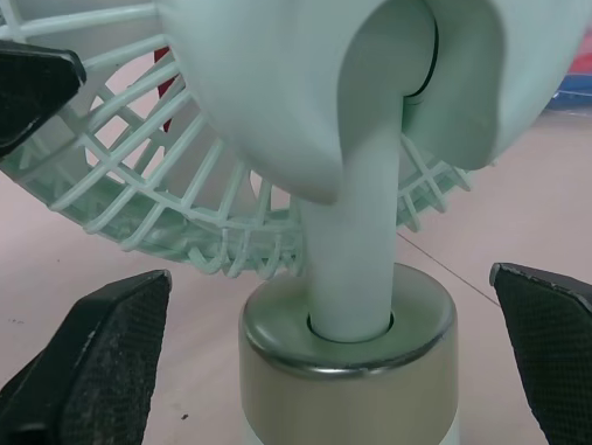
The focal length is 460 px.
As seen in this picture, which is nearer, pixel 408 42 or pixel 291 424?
pixel 408 42

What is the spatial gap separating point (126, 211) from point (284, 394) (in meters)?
0.057

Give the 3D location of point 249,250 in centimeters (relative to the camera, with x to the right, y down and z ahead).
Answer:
(-1.2, 0.7, 11.5)

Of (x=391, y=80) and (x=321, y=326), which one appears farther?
(x=321, y=326)

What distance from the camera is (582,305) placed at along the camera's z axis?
0.070 metres

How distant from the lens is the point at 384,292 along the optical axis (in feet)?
0.350

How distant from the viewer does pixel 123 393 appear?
2.76 inches

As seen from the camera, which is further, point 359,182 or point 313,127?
point 359,182

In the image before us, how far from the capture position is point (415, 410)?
4.35 inches

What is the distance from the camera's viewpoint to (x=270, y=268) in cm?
12.1

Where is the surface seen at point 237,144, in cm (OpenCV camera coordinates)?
(-0.8, -1.1, 6.6)

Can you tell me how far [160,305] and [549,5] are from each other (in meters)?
0.082

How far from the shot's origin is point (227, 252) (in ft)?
0.371

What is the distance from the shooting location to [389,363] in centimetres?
10.4

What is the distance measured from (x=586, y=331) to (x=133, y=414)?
0.073m

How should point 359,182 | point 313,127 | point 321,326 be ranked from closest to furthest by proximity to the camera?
point 313,127 → point 359,182 → point 321,326

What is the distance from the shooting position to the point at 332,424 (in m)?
0.108

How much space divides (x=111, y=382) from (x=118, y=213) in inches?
1.73

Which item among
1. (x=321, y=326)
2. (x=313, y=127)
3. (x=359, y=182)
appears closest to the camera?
(x=313, y=127)

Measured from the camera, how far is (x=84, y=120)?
0.286 ft

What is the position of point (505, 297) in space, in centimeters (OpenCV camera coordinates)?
(4.4, 1.6, 9.5)

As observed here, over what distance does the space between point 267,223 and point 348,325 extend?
1.23 inches

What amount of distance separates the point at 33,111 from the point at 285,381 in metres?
0.077
